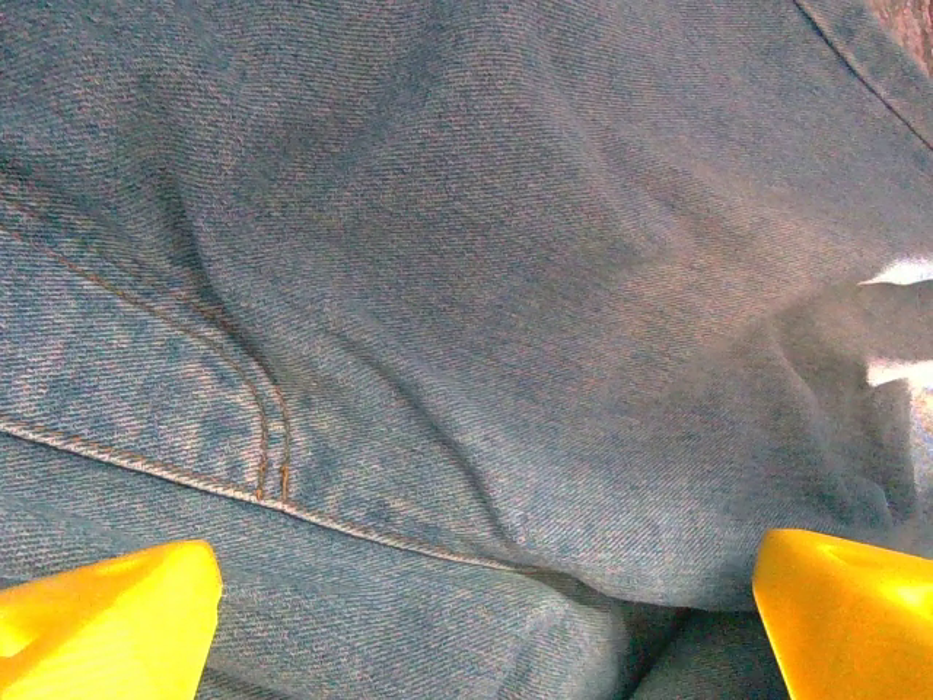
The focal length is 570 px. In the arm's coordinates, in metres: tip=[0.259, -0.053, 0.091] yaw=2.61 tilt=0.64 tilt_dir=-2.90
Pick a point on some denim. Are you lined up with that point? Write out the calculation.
Denim: pixel (461, 312)
Where the gripper would land, going straight down: (369, 483)
Gap right in the image ≈ 0.028 m
Gap up in the image ≈ 0.045 m
Image right, in the arm's axes = (cos(yaw), sin(yaw)) = (cos(2.61), sin(2.61)) = (-0.862, 0.507)
Image up, in the arm's axes = (-sin(yaw), cos(yaw)) = (-0.507, -0.862)
Move = gap right × image right + gap up × image up = 0.028 × (-0.862, 0.507) + 0.045 × (-0.507, -0.862) = (-0.047, -0.025) m
Goal = tip + move = (0.259, -0.053) + (-0.047, -0.025) = (0.212, -0.078) m
Length of the move = √((-0.047)² + (-0.025)²) = 0.053 m
Lined up (within 0.02 m)? 0.053 ≥ 0.02, so no
